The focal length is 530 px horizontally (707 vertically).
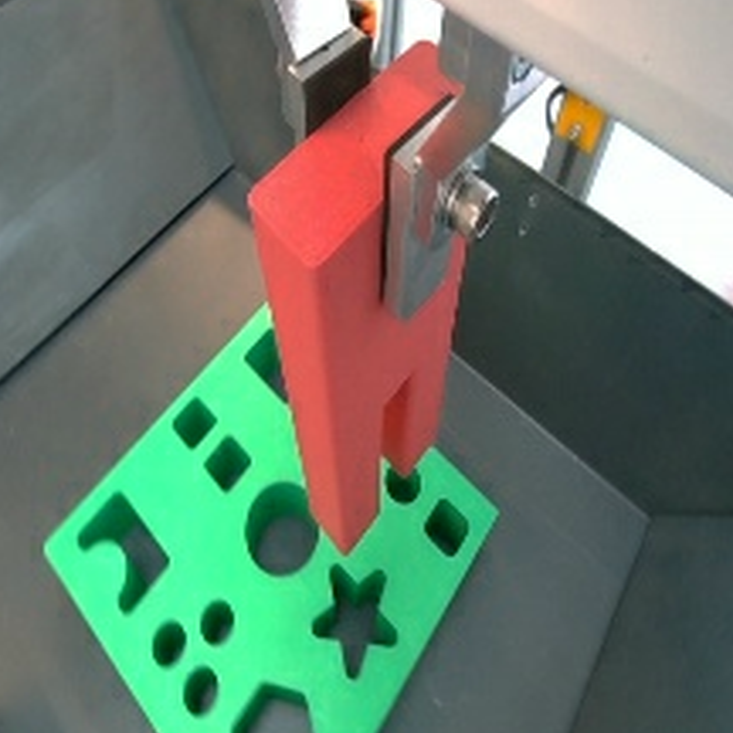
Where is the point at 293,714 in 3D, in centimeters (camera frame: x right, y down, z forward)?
(-5.1, 18.1, 37.0)

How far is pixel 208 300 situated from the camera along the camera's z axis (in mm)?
518

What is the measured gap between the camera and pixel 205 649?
34.1 centimetres

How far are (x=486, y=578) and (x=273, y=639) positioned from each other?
0.567 feet

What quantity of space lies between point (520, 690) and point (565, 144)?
1.046ft

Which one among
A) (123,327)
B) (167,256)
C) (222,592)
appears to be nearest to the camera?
(222,592)

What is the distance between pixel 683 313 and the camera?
371 mm

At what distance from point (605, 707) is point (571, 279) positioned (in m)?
0.23

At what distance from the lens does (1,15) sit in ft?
1.51

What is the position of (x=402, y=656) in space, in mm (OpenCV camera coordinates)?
(23, 141, 346)

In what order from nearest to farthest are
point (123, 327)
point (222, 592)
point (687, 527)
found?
point (222, 592) → point (687, 527) → point (123, 327)

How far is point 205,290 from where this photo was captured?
523mm

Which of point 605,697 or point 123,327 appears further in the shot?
point 123,327

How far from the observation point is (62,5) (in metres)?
0.49

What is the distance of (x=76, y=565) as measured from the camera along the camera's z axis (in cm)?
35.8

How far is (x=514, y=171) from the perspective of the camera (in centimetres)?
41.0

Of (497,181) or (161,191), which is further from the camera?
(161,191)

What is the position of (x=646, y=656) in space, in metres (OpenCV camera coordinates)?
(0.194, 0.151, 0.377)

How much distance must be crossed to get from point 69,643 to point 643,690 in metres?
0.41

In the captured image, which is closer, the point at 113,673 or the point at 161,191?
the point at 113,673

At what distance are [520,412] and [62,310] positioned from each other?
1.429 ft

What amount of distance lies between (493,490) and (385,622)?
0.464 feet

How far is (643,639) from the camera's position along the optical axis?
0.39m
